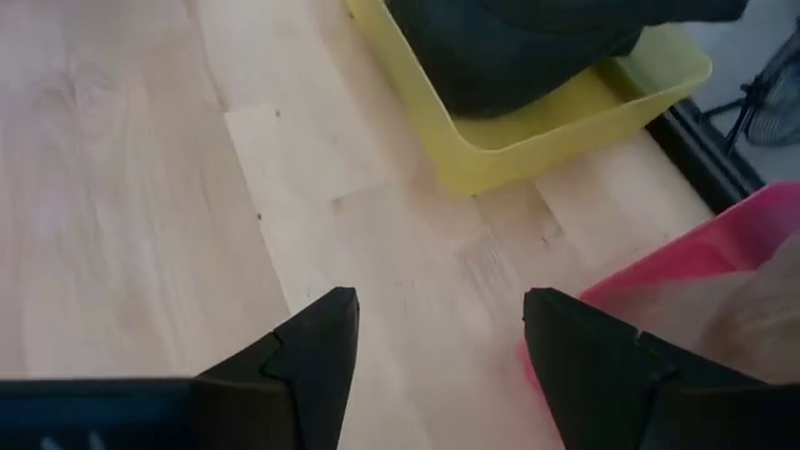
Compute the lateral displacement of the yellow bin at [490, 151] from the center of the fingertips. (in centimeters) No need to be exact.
Right 4 cm
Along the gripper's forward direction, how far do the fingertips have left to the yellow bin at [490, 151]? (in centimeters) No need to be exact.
Approximately 13 cm
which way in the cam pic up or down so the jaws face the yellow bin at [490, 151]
Up
